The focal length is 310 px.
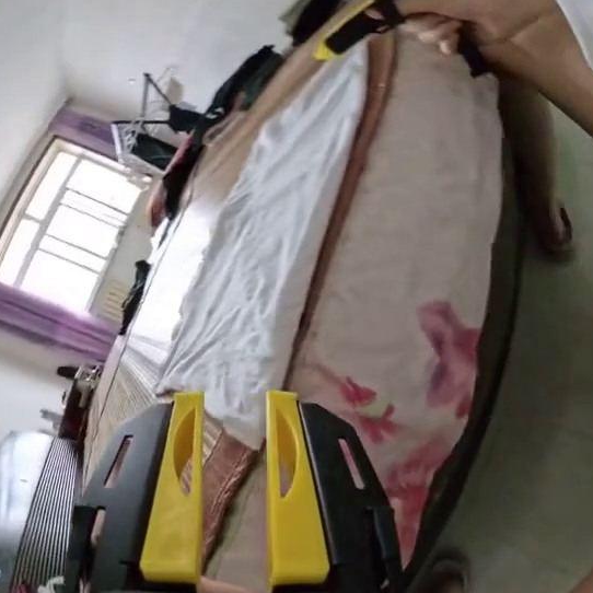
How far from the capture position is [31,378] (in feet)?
9.692

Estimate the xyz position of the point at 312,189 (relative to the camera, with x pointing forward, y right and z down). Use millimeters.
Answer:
(381, 22, -129)

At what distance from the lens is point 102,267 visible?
4149 millimetres

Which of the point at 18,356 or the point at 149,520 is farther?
the point at 18,356

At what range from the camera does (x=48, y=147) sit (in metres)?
3.653

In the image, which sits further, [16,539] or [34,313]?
[34,313]

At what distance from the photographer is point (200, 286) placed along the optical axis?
0.580m

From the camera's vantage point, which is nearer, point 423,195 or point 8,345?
point 423,195

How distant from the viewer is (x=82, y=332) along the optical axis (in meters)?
3.774

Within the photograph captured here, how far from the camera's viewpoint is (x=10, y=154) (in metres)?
2.973

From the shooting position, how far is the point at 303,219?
36.2cm

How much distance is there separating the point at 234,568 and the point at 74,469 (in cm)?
211.4

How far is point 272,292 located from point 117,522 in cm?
29.5

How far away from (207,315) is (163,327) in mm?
350

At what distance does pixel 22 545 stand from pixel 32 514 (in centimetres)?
25.7

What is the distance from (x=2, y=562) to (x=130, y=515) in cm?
154.5

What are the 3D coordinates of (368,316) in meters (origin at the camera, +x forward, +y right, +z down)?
(0.265, 0.060, 0.015)

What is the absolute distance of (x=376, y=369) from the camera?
0.810ft

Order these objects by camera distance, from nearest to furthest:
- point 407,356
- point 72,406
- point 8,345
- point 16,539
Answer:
point 407,356, point 16,539, point 72,406, point 8,345

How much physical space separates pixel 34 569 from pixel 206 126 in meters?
2.008

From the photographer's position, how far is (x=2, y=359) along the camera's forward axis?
2.972 metres

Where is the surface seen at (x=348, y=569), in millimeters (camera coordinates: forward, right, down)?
(51, 15, 58)

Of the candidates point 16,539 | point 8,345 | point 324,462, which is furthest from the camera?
point 8,345
